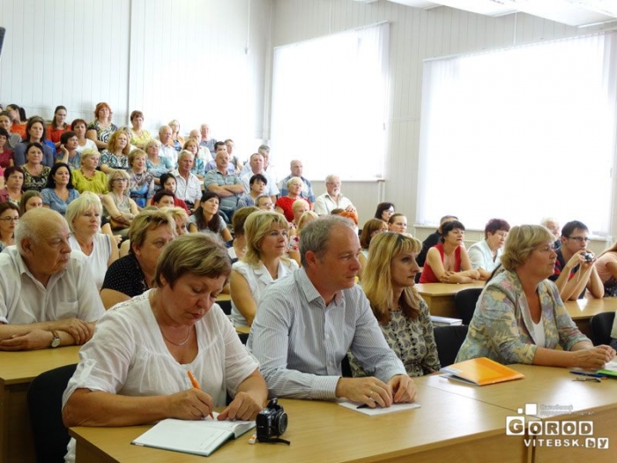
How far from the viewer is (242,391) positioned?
221cm

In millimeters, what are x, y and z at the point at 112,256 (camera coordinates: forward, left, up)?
(5047, 1436, -181)

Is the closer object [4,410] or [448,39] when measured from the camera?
[4,410]

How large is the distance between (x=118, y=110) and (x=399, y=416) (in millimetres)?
11172

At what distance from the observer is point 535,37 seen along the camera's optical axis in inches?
371

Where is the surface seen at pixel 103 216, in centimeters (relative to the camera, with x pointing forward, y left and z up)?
(775, 231, 17)

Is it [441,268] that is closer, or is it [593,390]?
[593,390]

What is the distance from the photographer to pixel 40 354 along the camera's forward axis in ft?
9.07

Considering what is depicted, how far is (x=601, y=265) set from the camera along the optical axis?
555cm

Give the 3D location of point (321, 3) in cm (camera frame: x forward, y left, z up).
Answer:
(1288, -24, 427)

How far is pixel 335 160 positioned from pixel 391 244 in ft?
31.2

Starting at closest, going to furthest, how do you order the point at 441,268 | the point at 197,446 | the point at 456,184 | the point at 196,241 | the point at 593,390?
the point at 197,446, the point at 196,241, the point at 593,390, the point at 441,268, the point at 456,184

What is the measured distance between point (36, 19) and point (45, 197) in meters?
5.41

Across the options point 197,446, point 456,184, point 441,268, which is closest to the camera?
point 197,446

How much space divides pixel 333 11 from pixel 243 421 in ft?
38.1

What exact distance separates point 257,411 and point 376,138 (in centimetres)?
998

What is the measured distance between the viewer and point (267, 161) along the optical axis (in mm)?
11633

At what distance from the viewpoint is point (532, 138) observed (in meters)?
9.48

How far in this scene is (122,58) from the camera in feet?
40.5

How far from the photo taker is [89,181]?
326 inches

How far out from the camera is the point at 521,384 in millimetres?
2646

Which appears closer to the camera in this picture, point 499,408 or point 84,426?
point 84,426

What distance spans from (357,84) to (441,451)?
1063 cm
